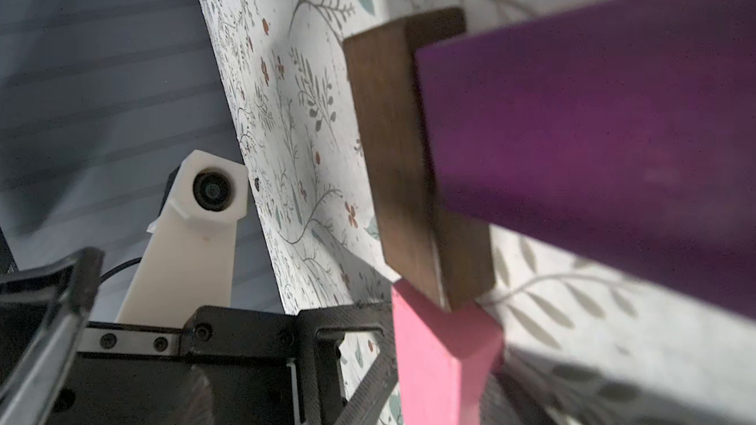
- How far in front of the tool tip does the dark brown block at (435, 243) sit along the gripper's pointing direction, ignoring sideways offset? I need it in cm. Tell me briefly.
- 0.5 centimetres in the pointing direction.
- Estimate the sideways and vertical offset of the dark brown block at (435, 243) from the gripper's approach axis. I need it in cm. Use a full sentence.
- It's 1.7 centimetres right and 3.8 centimetres up in the gripper's frame.
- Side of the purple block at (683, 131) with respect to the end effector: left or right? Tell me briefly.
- Should be right.
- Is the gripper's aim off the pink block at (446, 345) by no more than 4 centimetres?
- yes
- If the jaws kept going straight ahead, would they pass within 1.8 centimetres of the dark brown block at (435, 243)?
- no
